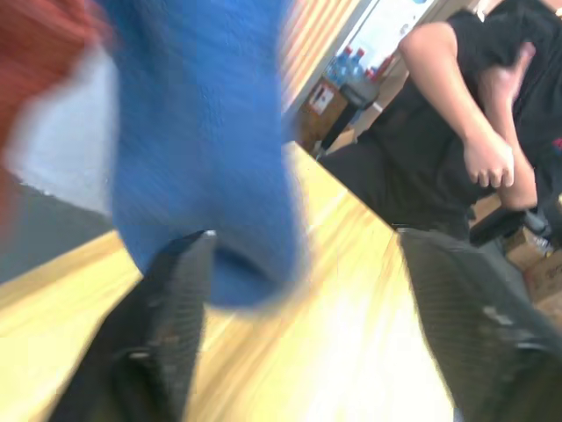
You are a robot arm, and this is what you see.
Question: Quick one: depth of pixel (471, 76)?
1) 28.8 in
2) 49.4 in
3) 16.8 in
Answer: 1) 28.8 in

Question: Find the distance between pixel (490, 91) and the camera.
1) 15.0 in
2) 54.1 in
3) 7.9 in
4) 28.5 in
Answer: 4) 28.5 in

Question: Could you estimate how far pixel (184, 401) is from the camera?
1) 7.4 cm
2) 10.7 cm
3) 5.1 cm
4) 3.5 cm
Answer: 1) 7.4 cm

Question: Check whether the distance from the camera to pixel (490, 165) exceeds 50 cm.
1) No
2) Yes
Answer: 2) Yes

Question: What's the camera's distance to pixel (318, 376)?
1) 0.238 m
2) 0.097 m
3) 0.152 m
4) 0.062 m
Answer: 1) 0.238 m

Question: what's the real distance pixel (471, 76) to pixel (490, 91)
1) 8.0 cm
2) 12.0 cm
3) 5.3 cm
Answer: 3) 5.3 cm

